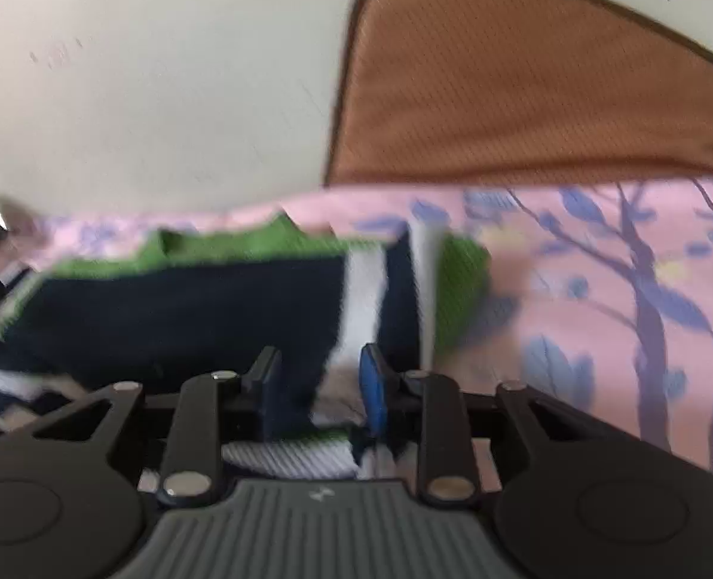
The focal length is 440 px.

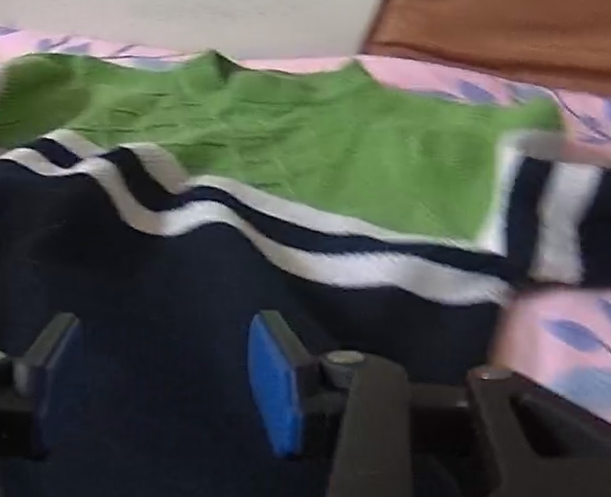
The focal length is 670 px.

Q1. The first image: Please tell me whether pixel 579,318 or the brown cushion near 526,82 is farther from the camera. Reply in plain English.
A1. Comparing pixel 579,318 with the brown cushion near 526,82, the object at greater depth is the brown cushion near 526,82.

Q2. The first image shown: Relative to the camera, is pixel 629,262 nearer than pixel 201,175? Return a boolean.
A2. true

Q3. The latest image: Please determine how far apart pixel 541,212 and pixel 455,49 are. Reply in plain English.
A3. Pixel 541,212 and pixel 455,49 are 25.7 centimeters apart.

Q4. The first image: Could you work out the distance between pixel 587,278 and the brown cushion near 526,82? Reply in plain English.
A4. The distance of pixel 587,278 from the brown cushion near 526,82 is about 17.3 centimeters.

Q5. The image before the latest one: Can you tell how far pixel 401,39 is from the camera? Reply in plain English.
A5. The distance from the camera to pixel 401,39 is 31.0 centimeters.

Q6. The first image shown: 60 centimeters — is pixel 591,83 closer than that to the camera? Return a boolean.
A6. true

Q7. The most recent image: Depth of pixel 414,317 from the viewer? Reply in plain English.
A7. The distance from the camera to pixel 414,317 comes out to 26.7 centimeters.

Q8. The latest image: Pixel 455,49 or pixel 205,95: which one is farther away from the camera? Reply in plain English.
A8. Comparing pixel 455,49 with pixel 205,95, the object at greater depth is pixel 455,49.

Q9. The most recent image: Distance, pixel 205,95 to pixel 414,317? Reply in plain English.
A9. In the real scene, pixel 205,95 and pixel 414,317 are separated by 24.8 centimeters, point to point.

